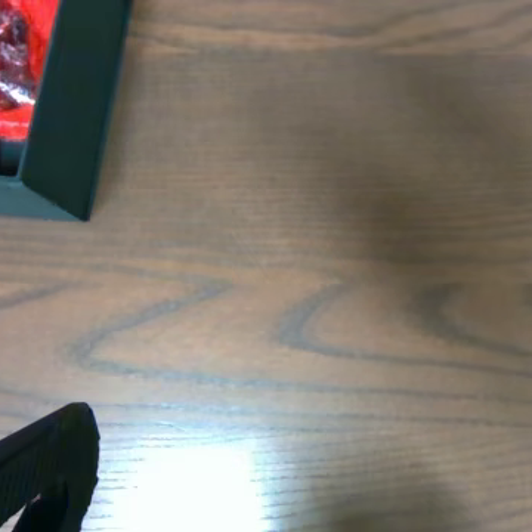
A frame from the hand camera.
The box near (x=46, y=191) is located 10 in from the end effector's fingertips.
